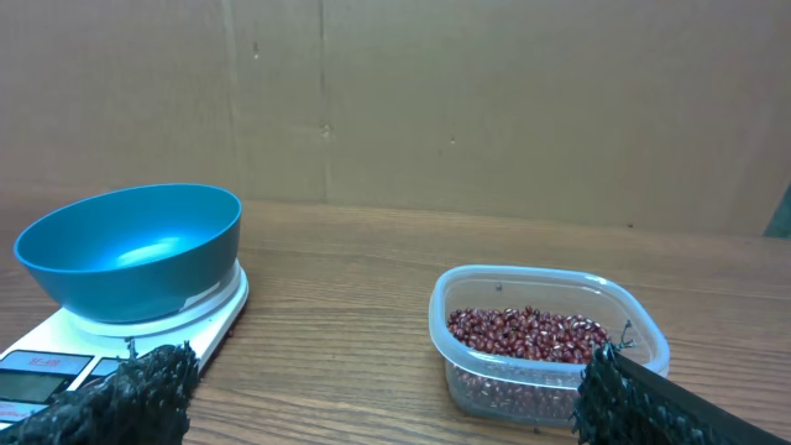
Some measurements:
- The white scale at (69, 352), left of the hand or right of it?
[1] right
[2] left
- [2]
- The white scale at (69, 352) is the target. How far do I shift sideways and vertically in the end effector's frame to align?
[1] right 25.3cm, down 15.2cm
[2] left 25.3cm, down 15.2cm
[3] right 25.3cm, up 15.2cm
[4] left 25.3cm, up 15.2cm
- [2]
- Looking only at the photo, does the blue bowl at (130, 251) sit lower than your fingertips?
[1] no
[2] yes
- [1]
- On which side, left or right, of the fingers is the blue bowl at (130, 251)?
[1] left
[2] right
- [1]
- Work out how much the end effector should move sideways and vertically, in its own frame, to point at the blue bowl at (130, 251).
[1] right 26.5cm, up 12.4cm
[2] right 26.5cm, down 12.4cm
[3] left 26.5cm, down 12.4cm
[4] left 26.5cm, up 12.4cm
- [3]
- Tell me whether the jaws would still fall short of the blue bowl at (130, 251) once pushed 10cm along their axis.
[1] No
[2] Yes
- [2]
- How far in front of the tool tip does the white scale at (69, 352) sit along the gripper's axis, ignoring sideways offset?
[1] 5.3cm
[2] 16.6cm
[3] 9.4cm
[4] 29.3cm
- [2]
